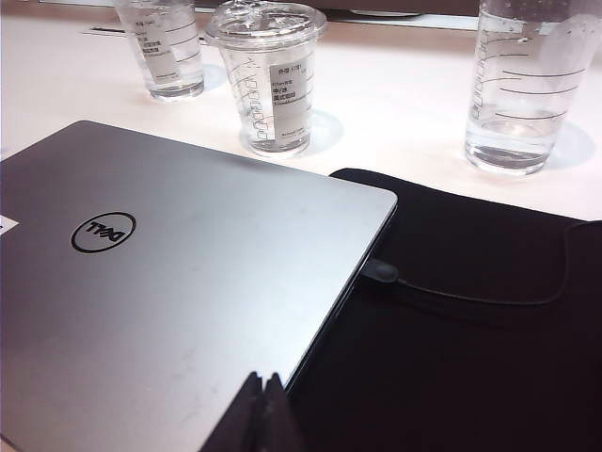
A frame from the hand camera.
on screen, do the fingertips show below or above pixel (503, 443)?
Above
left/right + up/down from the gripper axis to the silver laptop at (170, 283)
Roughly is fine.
Left 7 centimeters, down 7 centimeters
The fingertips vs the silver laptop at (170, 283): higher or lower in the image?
Lower
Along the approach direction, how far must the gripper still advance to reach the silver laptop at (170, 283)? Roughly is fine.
12 centimeters
